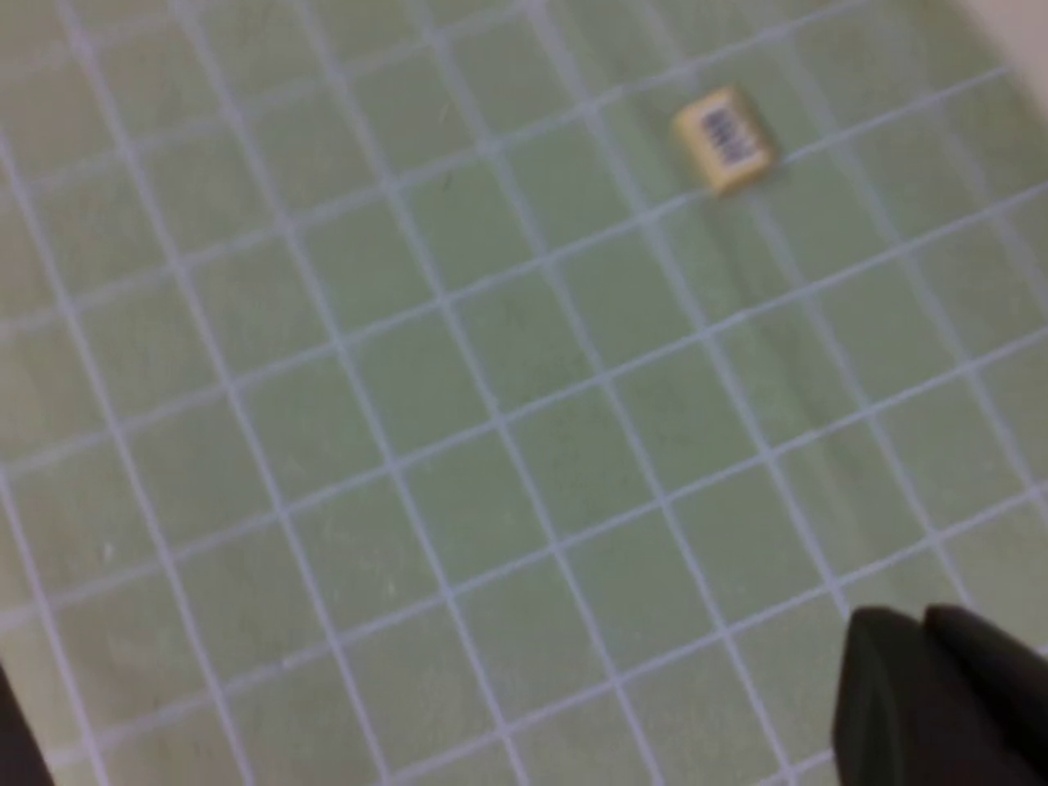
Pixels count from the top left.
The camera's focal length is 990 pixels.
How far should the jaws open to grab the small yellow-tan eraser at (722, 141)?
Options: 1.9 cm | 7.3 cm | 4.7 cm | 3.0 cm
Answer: 3.0 cm
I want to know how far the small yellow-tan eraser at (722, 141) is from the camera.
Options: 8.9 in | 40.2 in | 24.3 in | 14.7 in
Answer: 14.7 in
